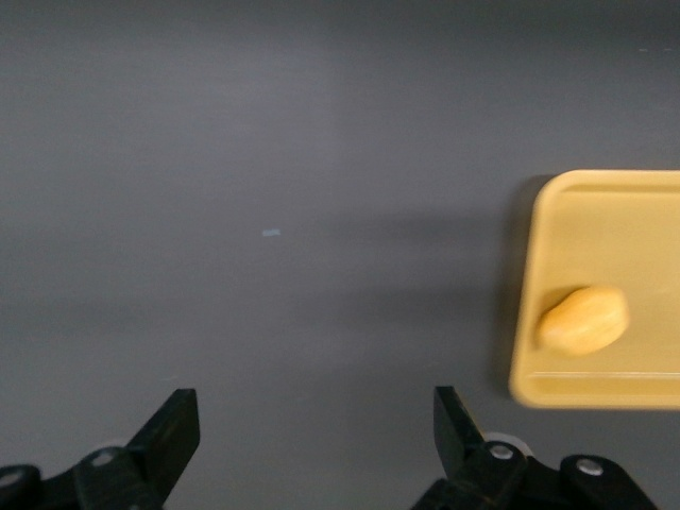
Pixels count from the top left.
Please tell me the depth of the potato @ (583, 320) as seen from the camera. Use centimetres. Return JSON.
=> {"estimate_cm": 41.9}
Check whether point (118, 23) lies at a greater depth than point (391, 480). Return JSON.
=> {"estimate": false}
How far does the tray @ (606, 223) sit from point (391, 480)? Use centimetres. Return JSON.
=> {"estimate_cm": 40.0}
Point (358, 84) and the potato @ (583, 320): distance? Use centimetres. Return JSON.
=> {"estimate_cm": 32.9}
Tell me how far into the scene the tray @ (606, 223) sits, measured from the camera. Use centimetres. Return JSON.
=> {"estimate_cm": 42.7}
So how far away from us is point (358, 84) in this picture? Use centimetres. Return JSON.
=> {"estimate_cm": 39.7}
